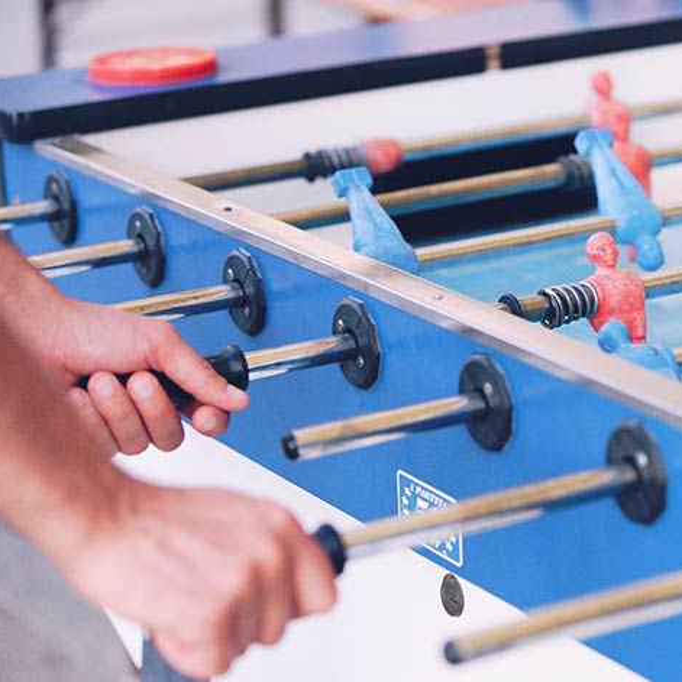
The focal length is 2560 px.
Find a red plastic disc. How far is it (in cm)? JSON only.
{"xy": [152, 65], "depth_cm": 195.8}
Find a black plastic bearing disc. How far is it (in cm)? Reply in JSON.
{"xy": [645, 465], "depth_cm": 138.4}
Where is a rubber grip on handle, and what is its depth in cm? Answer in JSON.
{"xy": [219, 365], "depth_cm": 152.9}
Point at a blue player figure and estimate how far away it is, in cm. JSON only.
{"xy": [623, 199], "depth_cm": 183.1}
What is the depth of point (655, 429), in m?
1.369
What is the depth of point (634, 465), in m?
1.388
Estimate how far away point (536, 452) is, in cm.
145.4
